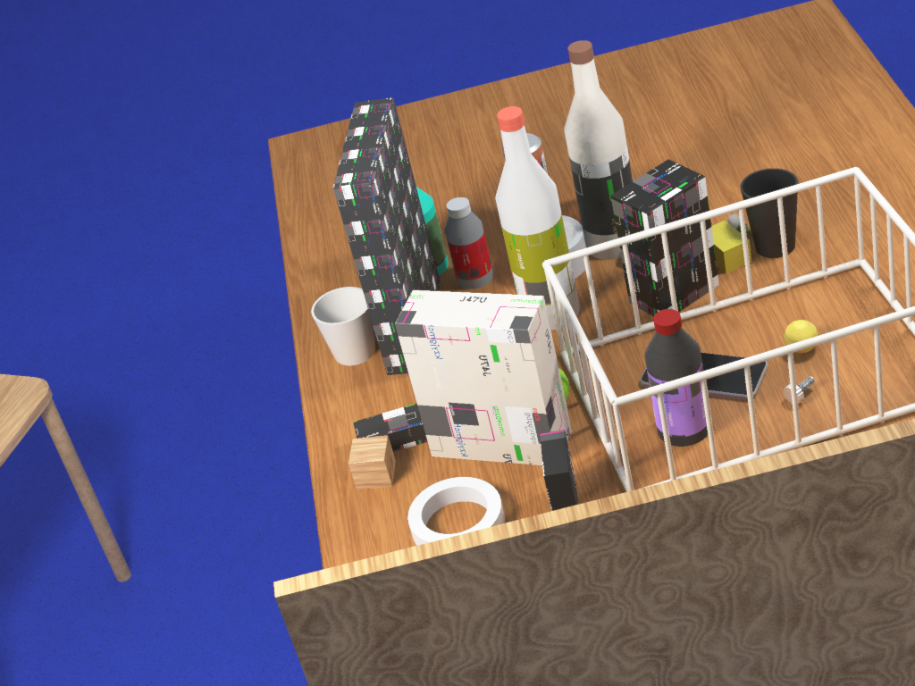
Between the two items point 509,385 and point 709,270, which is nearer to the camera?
point 509,385

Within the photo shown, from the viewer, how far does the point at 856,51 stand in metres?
2.548

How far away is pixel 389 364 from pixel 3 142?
271.6 centimetres

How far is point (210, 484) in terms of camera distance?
3.281 m

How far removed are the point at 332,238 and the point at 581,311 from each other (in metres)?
0.433

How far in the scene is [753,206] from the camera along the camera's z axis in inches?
84.31

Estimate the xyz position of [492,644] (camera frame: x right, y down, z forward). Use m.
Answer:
(0.034, 0.290, 1.632)

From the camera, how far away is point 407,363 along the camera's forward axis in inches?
76.06

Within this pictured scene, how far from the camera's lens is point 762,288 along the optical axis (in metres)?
2.132

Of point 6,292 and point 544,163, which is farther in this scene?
point 6,292

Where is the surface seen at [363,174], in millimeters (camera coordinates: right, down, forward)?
(-110, -197, 1993)

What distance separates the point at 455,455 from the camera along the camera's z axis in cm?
200.5

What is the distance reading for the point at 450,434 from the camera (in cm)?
198.5

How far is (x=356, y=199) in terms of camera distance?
1992 millimetres

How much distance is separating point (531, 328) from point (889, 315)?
1.263 ft

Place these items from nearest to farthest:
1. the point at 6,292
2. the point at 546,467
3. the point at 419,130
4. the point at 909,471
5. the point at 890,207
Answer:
the point at 909,471 → the point at 546,467 → the point at 890,207 → the point at 419,130 → the point at 6,292

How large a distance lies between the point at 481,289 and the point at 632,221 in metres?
0.277

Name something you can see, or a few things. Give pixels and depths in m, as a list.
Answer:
- bolt (800, 389): 1.954 m
- bottle (595, 151): 2.155 m
